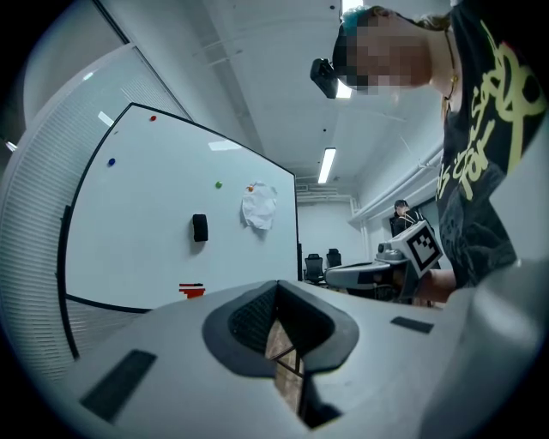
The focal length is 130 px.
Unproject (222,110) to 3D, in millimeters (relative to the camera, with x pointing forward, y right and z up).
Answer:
(1968, -1036, 2073)

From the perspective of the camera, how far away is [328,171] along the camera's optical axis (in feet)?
9.496

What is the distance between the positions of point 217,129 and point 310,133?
6.784 ft

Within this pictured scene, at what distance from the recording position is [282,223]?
84.0 cm

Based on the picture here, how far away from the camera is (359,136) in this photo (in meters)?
2.490

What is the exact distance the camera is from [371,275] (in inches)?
6.40

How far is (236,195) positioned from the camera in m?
0.665

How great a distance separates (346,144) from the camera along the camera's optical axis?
2785 mm

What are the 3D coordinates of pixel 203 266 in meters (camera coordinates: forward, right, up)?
(0.475, -0.300, -0.204)

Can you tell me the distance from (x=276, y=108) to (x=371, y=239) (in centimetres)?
401.1

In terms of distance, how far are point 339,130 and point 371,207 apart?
2.075 m

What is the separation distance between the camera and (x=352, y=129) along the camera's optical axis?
2.340 metres

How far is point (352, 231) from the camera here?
140.55 inches

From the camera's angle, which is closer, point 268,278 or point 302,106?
point 268,278

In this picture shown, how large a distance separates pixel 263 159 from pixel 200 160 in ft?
1.448

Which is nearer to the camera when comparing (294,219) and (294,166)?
(294,219)

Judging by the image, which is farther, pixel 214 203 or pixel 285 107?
pixel 285 107

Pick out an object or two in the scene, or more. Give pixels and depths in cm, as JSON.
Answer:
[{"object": "eraser", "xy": [200, 227], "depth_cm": 47.2}]
